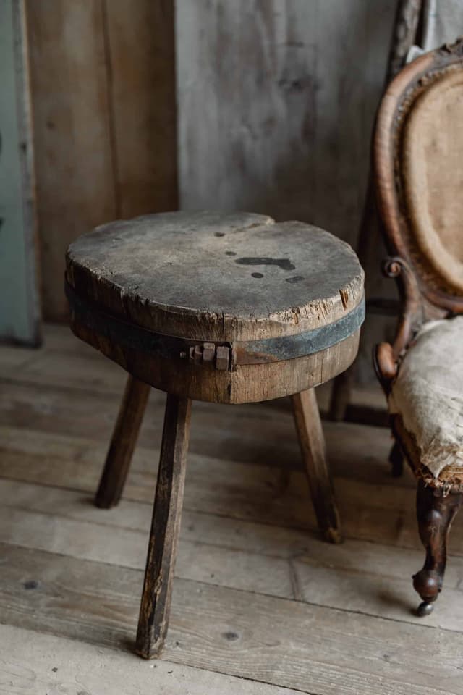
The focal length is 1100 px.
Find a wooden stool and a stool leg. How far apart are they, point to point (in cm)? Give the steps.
Wooden stool: pixel (214, 346), depth ~ 145.4 cm
Stool leg: pixel (165, 529), depth ~ 161.8 cm
Gap across the image ~ 27.9 cm
Depth gap = 161.8 - 145.4 = 16.4 cm
Total distance = sqrt(gap across the image**2 + depth gap**2) = sqrt(27.9**2 + 16.4**2) = 32.4 cm
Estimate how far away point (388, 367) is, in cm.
178.7
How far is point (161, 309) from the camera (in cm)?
146.4
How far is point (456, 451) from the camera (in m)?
1.590
